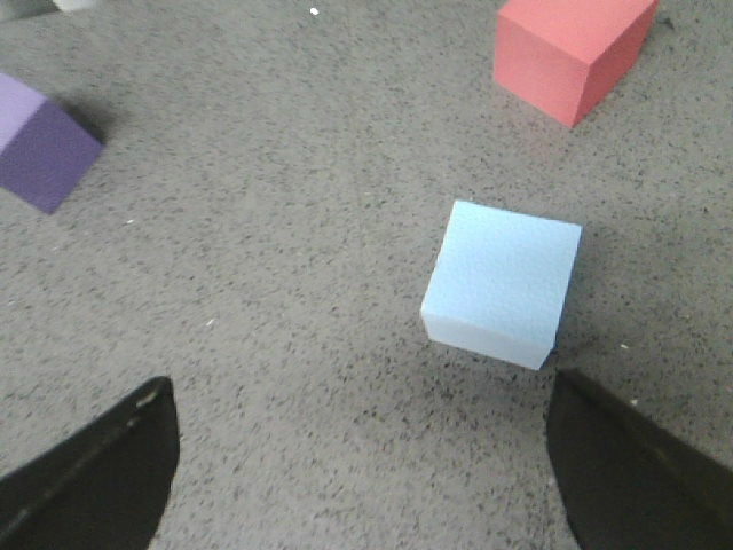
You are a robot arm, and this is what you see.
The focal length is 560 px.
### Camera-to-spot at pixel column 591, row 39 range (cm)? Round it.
30 centimetres

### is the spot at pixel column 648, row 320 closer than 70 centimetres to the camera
yes

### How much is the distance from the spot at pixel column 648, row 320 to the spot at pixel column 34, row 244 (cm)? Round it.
38 centimetres

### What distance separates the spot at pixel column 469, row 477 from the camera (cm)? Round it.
29 centimetres

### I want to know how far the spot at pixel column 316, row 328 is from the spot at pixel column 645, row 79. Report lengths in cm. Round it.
25 centimetres

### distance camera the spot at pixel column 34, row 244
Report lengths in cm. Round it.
38 centimetres

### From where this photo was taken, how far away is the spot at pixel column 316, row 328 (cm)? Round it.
33 centimetres

